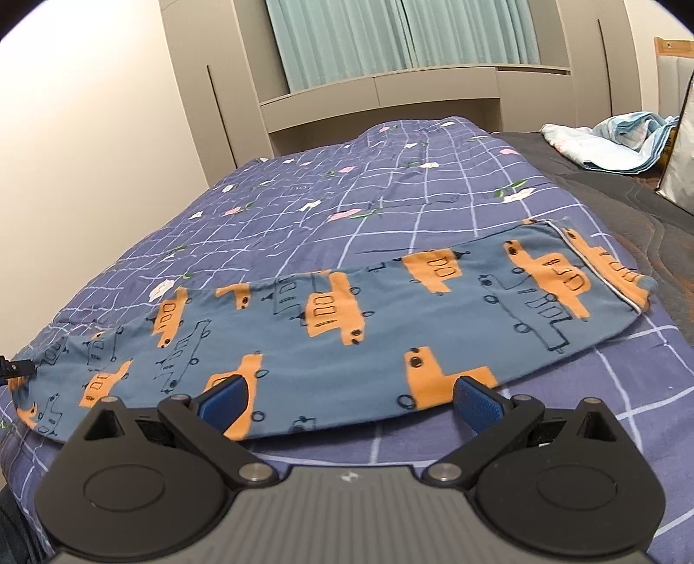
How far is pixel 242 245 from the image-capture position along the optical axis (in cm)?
47.2

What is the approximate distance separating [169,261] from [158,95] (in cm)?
172.3

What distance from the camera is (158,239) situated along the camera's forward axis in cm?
65.5

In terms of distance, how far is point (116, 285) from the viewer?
485 millimetres

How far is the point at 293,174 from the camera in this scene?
2.866ft

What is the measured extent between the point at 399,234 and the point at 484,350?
19.9 cm

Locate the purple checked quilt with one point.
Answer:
(303, 204)

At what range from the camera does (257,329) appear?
258 mm

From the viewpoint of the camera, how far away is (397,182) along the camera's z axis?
19.94 inches

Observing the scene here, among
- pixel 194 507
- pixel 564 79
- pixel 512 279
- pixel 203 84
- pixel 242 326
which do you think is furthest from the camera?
pixel 203 84

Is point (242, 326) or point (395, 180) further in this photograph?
point (395, 180)

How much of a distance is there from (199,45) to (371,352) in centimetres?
222.0

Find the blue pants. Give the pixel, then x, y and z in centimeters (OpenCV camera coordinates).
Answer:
(356,329), at (0.3, 1.8, 22.1)

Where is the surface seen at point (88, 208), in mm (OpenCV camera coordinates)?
(-1247, -450, 1094)

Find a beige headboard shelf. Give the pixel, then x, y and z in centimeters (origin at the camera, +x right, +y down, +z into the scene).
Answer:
[381, 86], at (16.0, -115.5, 143.3)

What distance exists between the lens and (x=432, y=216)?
373mm

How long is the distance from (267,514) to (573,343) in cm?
18.8

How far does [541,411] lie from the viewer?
74mm

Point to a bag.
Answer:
[681,165]

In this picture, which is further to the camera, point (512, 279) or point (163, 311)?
point (163, 311)

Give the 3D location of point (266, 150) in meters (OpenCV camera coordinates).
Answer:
(-0.518, -0.924, 1.753)
